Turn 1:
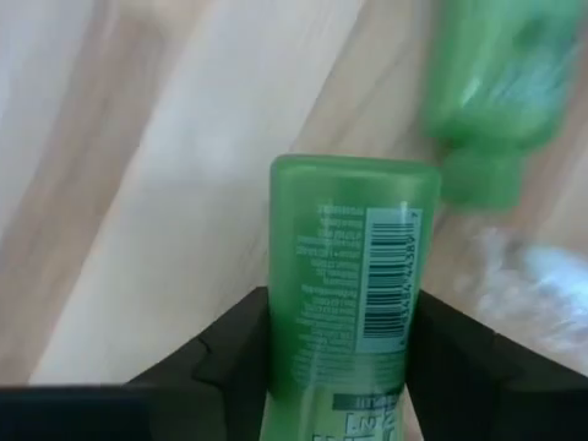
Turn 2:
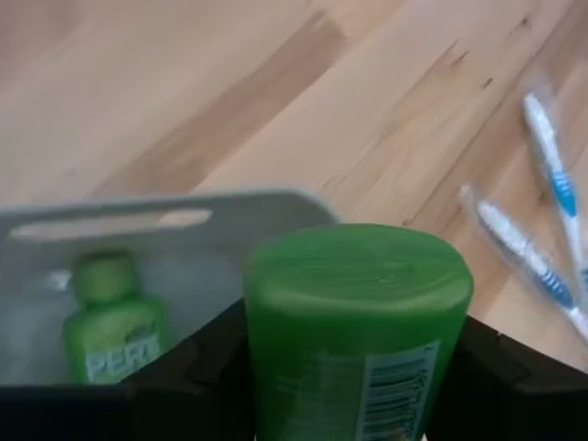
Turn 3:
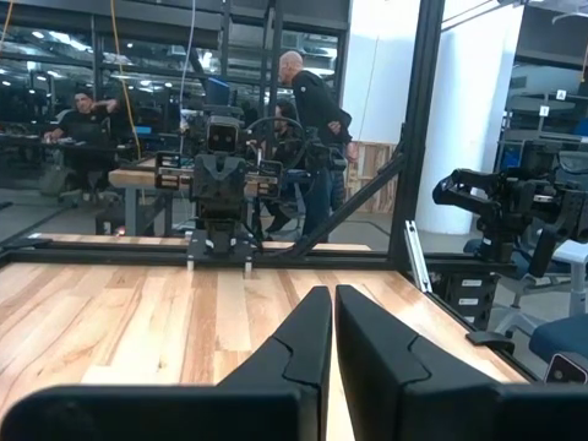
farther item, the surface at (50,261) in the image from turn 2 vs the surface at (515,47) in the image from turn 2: surface at (515,47) in the image from turn 2
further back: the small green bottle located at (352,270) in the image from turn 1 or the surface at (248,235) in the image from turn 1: surface at (248,235) in the image from turn 1
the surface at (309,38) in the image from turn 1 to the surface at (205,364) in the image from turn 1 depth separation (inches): 2.4
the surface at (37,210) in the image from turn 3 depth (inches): 160.2
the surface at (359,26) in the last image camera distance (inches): 177.5
